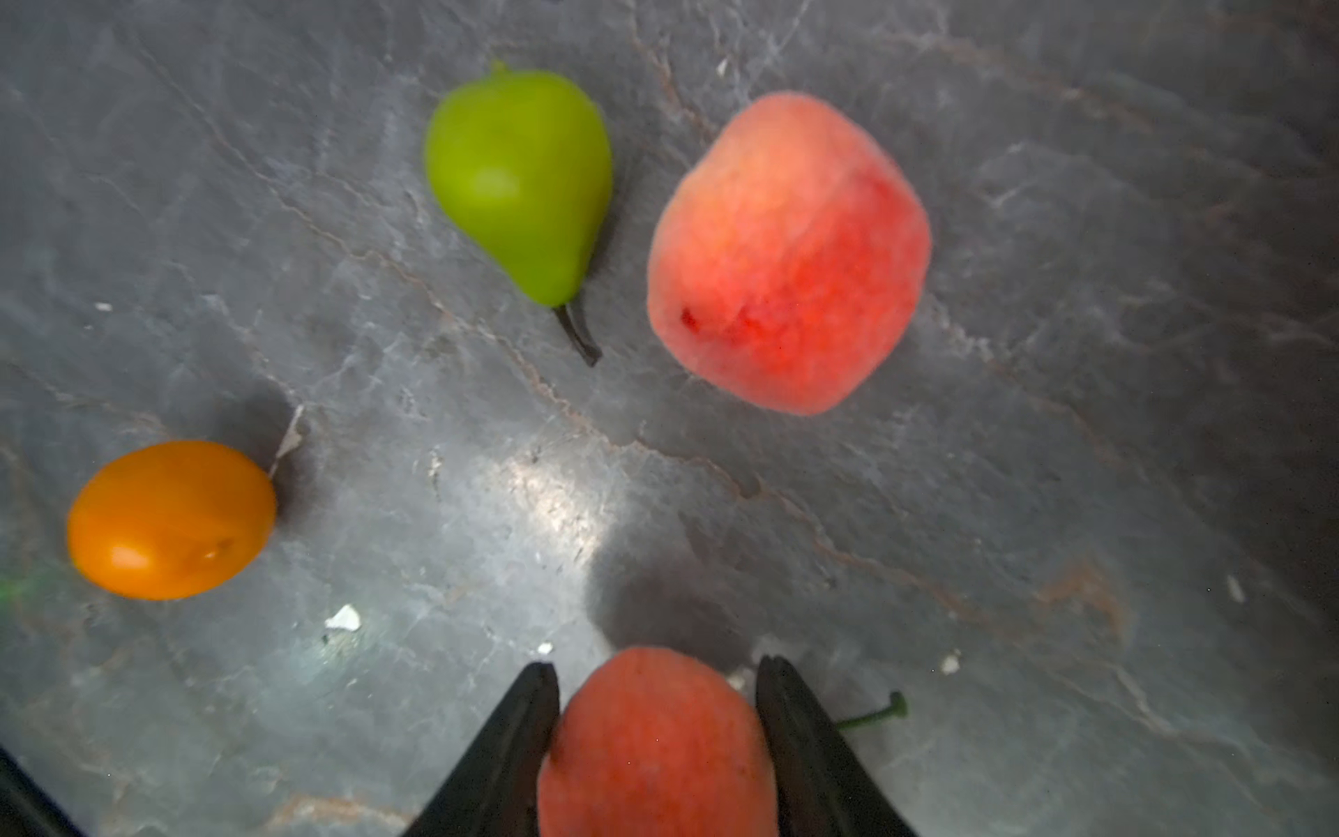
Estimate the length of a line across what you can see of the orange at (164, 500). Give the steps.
Physical span: about 3.1 cm
Opposite edges: (147, 448), (196, 593)
Span in pixels = sqrt((196 - 147)^2 + (593 - 448)^2) = 153 px
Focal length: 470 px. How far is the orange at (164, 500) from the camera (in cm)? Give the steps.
Depth = focal length * physical span / span in pixels = 470 * 3.1 / 153 = 9.5 cm
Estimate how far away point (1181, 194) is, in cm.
8.2
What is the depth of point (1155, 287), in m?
0.08
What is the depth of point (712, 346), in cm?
6.7
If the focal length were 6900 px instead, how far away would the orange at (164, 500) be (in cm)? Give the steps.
Depth = focal length * physical span / span in pixels = 6900 * 3.1 / 153 = 139.8 cm
